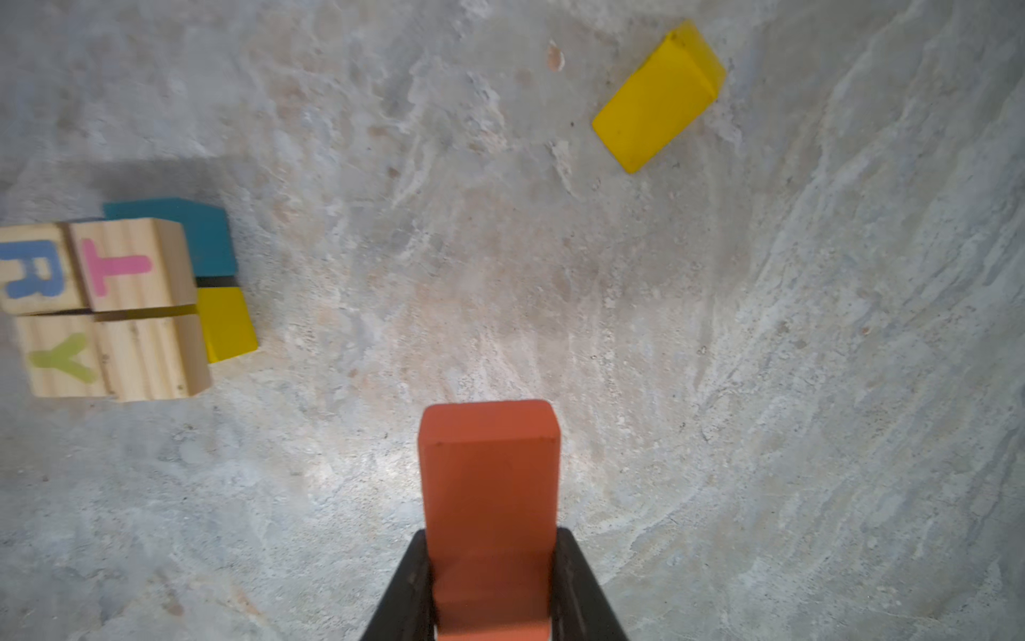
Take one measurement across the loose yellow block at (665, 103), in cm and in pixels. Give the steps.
Actual span ≈ 3.0 cm
Edge pixels: (635, 72), (687, 126)
Span in pixels = √((687 - 635)² + (126 - 72)²) = 75 px
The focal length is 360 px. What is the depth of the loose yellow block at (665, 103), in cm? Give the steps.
Distance from the camera = focal length × actual span / span in pixels = 360 × 3.0 / 75 = 14.4 cm
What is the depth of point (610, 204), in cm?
17.3
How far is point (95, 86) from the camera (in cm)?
16.0
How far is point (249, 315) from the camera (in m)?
0.179
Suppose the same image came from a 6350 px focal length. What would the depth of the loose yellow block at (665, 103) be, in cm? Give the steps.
Distance from the camera = focal length × actual span / span in pixels = 6350 × 3.0 / 75 = 254.0 cm
